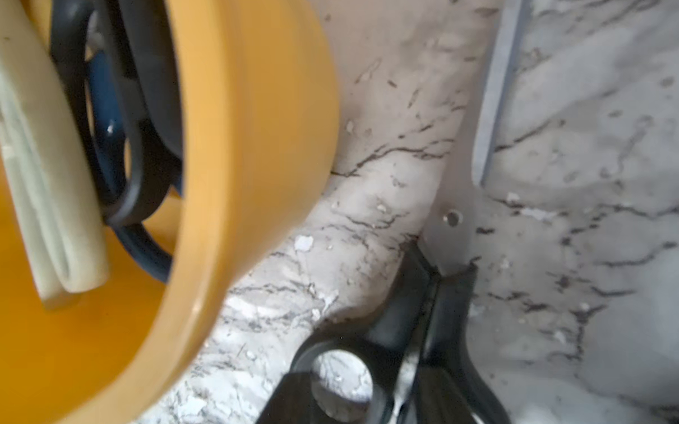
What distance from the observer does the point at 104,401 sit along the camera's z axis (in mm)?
55

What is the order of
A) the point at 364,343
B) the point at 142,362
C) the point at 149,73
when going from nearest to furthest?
the point at 142,362
the point at 149,73
the point at 364,343

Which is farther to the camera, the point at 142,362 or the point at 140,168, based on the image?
the point at 140,168

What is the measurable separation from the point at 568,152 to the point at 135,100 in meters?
0.10

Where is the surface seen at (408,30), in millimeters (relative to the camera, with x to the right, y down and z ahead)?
(17, -43, 91)

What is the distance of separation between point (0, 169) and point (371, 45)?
0.16 meters

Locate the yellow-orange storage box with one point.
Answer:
[248,82]

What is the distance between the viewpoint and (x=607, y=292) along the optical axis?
0.09 meters

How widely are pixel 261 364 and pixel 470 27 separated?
0.12m

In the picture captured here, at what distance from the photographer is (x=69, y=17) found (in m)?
0.10

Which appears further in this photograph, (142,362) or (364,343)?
(364,343)

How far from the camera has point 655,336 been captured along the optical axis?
8.7 cm

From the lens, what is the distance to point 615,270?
0.284 feet

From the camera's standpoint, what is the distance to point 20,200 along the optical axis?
0.12 meters

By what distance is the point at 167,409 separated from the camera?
0.15 meters

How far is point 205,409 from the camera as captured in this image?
0.479ft

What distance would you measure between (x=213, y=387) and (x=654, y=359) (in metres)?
0.13

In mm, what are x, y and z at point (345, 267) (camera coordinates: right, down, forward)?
(2, 15, 112)
